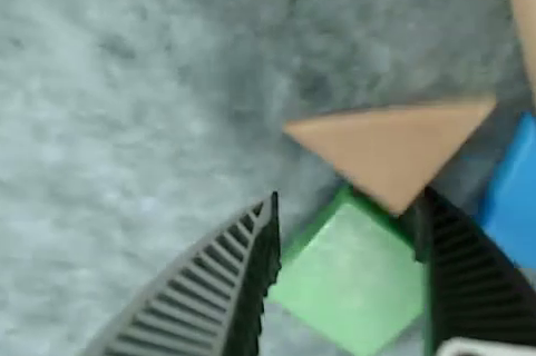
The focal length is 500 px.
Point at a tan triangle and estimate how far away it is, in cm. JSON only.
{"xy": [392, 145], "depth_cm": 11.2}
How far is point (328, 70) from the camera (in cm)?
11.4
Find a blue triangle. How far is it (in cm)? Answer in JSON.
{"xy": [532, 209], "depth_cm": 11.7}
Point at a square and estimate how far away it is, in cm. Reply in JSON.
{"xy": [352, 277], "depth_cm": 12.3}
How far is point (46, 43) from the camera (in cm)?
11.3
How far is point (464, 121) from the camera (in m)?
0.11
